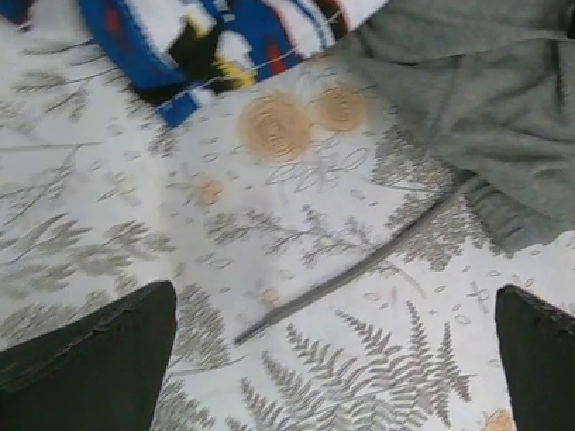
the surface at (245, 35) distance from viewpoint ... 25.5 centimetres.
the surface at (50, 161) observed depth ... 28.7 centimetres.
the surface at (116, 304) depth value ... 12.7 centimetres.
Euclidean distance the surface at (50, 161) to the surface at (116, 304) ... 18.5 centimetres.
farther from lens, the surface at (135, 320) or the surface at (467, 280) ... The surface at (467, 280).
